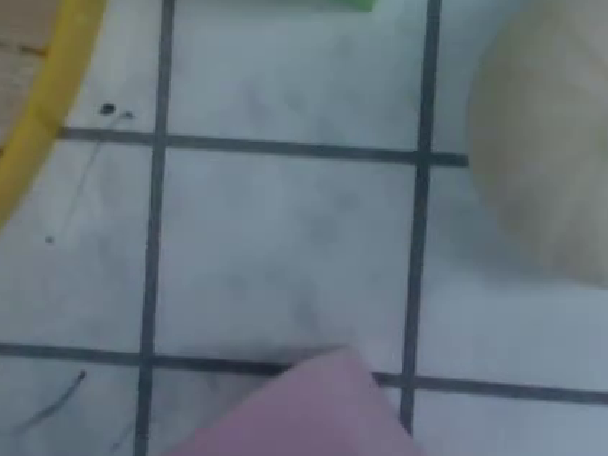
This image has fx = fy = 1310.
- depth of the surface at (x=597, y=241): 196 mm
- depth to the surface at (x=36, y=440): 254 mm
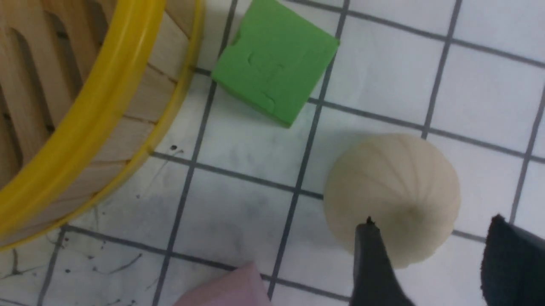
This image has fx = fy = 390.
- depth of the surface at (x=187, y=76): 168 mm
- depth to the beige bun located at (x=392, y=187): 137 mm
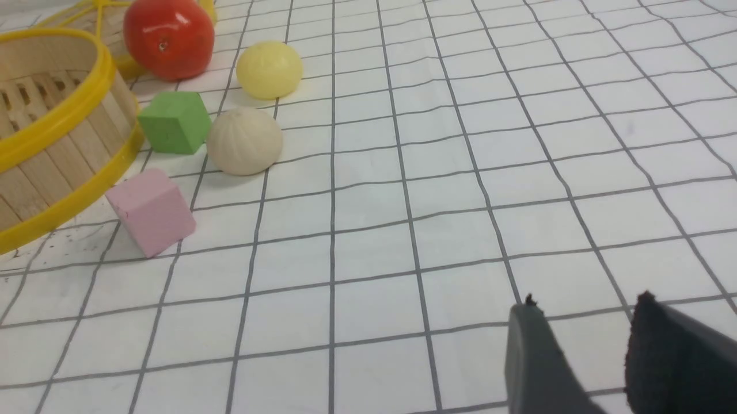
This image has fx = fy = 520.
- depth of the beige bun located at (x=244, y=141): 351 mm
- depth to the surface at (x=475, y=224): 307 mm
